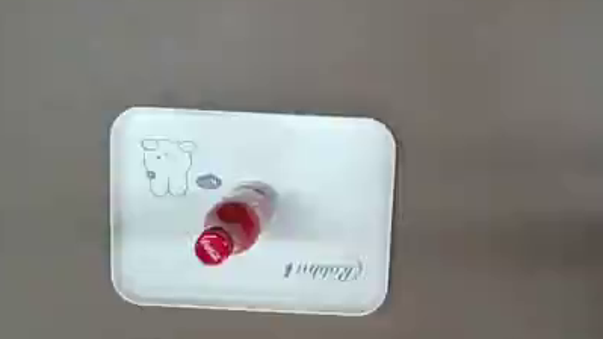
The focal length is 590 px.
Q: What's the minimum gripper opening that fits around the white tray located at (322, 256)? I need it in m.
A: 0.221 m.
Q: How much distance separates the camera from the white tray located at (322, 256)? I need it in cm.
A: 65.9 cm.
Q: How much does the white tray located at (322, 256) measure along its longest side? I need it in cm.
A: 31.2 cm.
